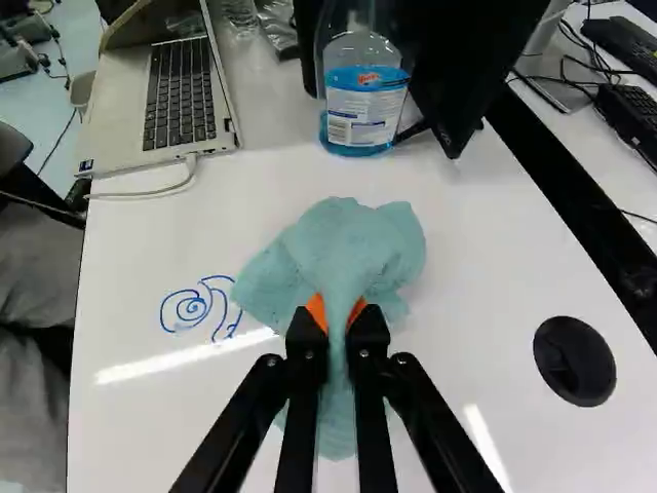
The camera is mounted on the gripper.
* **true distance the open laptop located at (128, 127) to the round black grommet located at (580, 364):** 25.1 inches
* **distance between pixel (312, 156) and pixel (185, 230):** 7.7 inches
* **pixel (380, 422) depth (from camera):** 3.8 inches
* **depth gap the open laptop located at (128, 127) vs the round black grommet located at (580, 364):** 3.9 inches
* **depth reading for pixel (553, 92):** 16.2 inches
